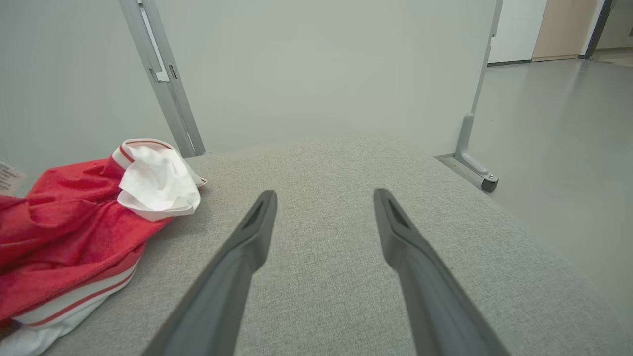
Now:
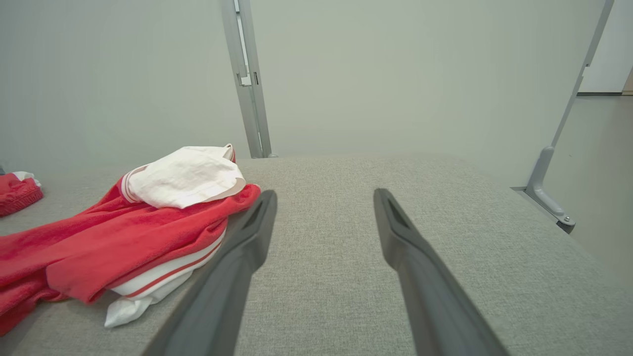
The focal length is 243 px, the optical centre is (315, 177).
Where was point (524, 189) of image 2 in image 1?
[453, 155]
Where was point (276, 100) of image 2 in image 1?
[200, 94]
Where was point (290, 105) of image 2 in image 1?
[217, 98]
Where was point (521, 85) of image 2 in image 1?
[438, 59]
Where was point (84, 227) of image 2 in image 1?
out of view
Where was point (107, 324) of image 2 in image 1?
out of view
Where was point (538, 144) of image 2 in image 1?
[459, 112]
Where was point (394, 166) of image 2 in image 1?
[321, 148]
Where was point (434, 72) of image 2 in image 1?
[358, 53]
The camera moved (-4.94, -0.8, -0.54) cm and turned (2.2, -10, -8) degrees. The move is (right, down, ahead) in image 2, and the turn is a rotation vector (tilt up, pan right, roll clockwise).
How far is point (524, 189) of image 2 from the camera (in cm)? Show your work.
Same point in image 1: (453, 155)
Lens distortion: too large to triangulate
Depth by eye ≈ 91.0 cm
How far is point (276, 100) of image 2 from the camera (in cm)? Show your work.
Same point in image 1: (200, 94)
Lens distortion: small
Without the rotation = (200, 94) rotated by (-2.2, 10, 8) degrees = (260, 98)
Shift in x = 260 - 276 = -16 px
Pixels from centre = 260 - 315 = -55 px
Depth = (focal length * move right - pixels from centre * move ahead) / shift = (243 * (-4.94) - (-55) * (-0.54)) / (-16) = (-1200.42 - 29.7) / (-16) = -1230.12 / (-16) = 76.9 cm
